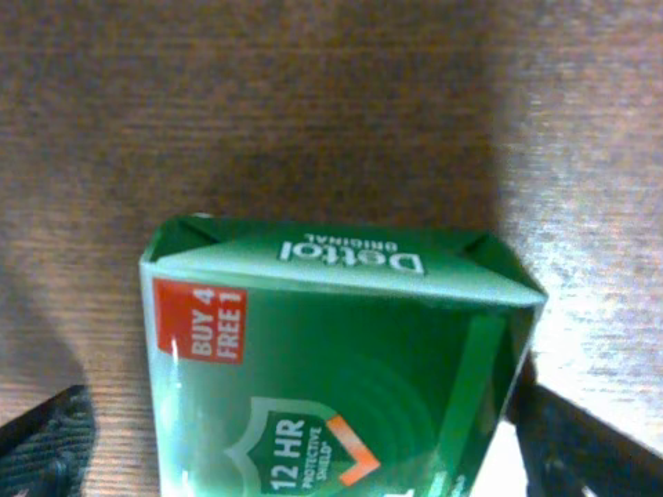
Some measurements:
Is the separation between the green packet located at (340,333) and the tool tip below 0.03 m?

No

